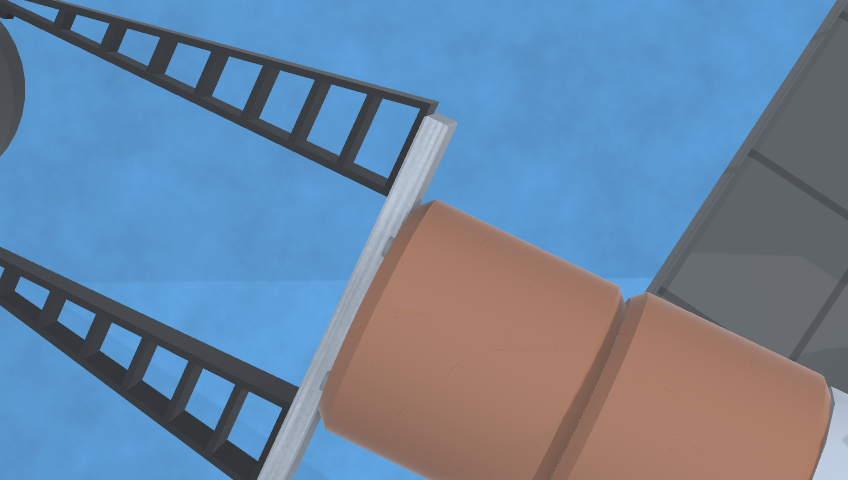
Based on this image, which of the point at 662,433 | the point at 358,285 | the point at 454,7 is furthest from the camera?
the point at 454,7

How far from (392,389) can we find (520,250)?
0.044m

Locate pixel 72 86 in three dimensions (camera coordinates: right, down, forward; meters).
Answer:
(-0.307, -0.134, 1.517)

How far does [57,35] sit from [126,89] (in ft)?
3.712

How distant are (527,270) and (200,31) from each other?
3.830ft

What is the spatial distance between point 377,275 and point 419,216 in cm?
1.9

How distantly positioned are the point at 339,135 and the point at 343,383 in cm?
114.6

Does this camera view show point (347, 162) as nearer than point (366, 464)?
Yes

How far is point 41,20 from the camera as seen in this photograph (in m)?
0.403

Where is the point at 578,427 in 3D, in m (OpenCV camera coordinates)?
(0.033, 0.040, 0.373)

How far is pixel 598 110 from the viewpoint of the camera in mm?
1517

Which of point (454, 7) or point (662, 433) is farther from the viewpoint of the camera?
point (454, 7)

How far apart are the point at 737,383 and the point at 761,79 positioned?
3.855ft

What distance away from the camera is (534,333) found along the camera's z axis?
37.5 cm

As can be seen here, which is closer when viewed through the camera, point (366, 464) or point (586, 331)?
point (586, 331)

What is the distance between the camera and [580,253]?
151.9cm

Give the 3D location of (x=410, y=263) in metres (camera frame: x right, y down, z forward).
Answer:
(-0.003, 0.005, 0.378)

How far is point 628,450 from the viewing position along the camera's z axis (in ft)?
1.212

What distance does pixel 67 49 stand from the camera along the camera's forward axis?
1516 mm

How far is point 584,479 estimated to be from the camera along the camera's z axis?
0.372 m

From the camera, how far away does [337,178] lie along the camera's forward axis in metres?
1.518

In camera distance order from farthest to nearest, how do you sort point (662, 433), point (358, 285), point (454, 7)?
1. point (454, 7)
2. point (358, 285)
3. point (662, 433)

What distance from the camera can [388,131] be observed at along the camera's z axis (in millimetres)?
1517
